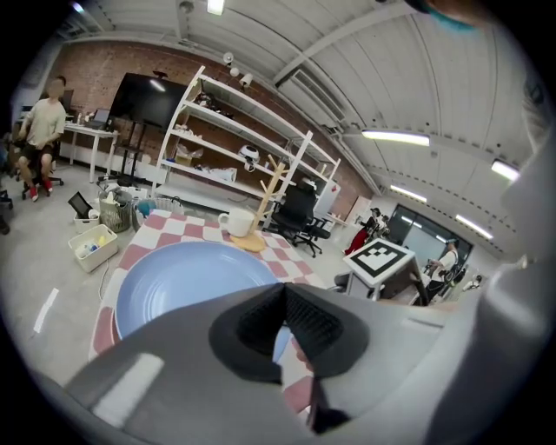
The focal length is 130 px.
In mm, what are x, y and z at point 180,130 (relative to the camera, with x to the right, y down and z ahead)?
(-1343, -1213, 1279)

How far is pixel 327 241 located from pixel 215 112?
3864mm

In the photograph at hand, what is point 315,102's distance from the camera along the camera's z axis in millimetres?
1824

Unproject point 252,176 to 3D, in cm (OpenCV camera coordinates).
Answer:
(-58.6, -92.3, 259.5)

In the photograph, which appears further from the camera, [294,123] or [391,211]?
[391,211]

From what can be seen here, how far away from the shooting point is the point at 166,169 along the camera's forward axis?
5.686 ft

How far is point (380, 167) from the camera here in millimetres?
3427

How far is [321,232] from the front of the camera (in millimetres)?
2313

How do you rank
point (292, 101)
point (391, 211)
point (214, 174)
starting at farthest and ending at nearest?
point (391, 211), point (292, 101), point (214, 174)

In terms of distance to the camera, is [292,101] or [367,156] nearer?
[292,101]

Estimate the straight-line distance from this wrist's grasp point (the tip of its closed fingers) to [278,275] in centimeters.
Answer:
33.6

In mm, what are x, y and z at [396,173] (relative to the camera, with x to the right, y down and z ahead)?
(3500, -1450, 3045)

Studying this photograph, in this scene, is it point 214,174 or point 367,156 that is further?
point 367,156

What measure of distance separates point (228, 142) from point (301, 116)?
166.1 centimetres

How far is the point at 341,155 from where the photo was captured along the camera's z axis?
3.373 metres

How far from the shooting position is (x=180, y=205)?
957 mm

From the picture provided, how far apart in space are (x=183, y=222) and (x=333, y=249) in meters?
3.396

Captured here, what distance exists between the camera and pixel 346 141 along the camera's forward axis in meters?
3.126

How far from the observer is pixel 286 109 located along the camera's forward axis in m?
2.192

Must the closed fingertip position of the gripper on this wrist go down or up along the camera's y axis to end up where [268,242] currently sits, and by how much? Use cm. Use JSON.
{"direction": "down", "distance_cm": 4.8}

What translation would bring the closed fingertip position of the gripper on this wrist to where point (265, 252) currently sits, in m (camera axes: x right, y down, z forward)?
(-0.069, 0.073, 0.405)

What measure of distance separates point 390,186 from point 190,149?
633.7 cm

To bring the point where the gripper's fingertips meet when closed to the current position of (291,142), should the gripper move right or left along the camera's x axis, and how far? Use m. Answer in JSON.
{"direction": "right", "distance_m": 0.221}

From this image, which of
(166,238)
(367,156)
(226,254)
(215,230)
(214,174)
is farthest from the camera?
(367,156)

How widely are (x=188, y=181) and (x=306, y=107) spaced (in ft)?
8.823

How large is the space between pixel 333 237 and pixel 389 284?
14.804 feet

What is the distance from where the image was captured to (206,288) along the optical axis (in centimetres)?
18.9
